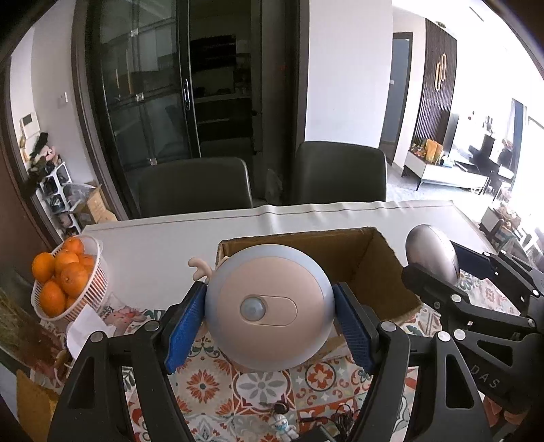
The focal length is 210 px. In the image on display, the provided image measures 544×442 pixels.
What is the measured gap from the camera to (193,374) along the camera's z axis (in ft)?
0.870

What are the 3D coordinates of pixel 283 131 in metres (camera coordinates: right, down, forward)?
(0.103, -0.749, 1.439)

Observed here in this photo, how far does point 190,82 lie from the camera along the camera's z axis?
1.007 m

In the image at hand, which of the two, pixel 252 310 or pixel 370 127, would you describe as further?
pixel 370 127

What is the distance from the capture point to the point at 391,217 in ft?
1.840

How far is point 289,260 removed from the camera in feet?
0.344

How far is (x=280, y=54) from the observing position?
3.388 feet

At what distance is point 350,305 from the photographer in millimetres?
92

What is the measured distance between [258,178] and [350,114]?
2.982 ft

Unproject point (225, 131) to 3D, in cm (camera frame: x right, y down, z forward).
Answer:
(-68.1, -153.2, 290.7)

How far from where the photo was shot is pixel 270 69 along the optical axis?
1114 mm

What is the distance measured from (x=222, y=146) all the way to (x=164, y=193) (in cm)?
254.7

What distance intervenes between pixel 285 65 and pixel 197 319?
1.547 metres

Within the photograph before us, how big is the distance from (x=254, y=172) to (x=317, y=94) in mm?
824

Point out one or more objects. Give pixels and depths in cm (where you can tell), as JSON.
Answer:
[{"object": "patterned runner", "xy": [258, 384], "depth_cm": 26.1}, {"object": "silver ball", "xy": [431, 255], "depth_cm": 10.9}, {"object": "white table", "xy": [153, 245], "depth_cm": 48.0}, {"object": "small figurine", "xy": [282, 421]}, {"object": "open cardboard box", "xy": [384, 268], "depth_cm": 27.5}]

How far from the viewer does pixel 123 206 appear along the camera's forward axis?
1513mm

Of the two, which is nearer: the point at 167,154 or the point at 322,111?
the point at 322,111

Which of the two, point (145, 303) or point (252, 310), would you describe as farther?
point (145, 303)
